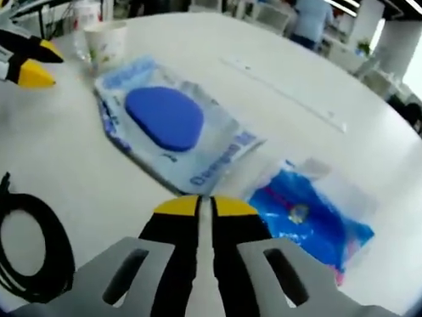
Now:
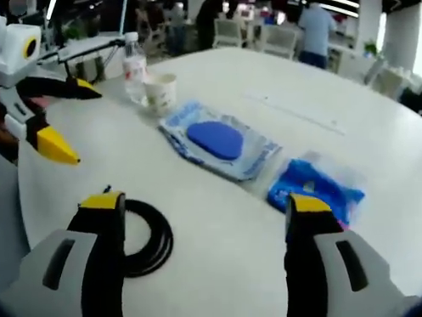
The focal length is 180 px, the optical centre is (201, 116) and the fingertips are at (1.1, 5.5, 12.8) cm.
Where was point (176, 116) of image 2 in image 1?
[117, 75]
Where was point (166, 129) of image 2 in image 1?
[100, 92]
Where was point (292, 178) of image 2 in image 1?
[275, 198]
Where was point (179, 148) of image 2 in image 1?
[107, 122]
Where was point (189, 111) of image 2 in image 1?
[138, 72]
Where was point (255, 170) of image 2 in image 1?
[211, 177]
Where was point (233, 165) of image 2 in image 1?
[178, 162]
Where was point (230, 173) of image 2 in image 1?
[168, 177]
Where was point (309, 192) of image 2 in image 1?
[296, 222]
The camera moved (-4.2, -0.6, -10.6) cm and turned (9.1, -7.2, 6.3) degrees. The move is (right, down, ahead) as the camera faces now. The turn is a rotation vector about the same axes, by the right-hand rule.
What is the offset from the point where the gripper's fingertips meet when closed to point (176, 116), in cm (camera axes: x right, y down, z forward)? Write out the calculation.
Match in image 1: (117, 75)
Lens distortion: too large to triangulate
Depth by eye ≈ 35.4 cm
Right of the camera ≈ -5.1 cm
Down from the camera ≈ -0.2 cm
Offset = (right, down, depth) - fingertips = (-5.1, -0.2, 35.4) - (1.1, 5.5, 12.8) = (-6.2, -5.7, 22.6) cm
Would the fingertips close on that exact spot? no
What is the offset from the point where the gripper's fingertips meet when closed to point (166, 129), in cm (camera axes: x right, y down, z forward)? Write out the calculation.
Match in image 1: (100, 92)
Lens distortion: too large to triangulate
Depth by eye ≈ 32.8 cm
Right of the camera = (x - centre x) * depth / focal length = (166 - 201) * 32.8 / 180 = -6.4 cm
Down from the camera = (y - centre y) * depth / focal length = (129 - 116) * 32.8 / 180 = 2.4 cm
Offset = (right, down, depth) - fingertips = (-6.4, 2.4, 32.8) - (1.1, 5.5, 12.8) = (-7.5, -3.1, 20.0) cm
Would the fingertips close on that exact spot? no
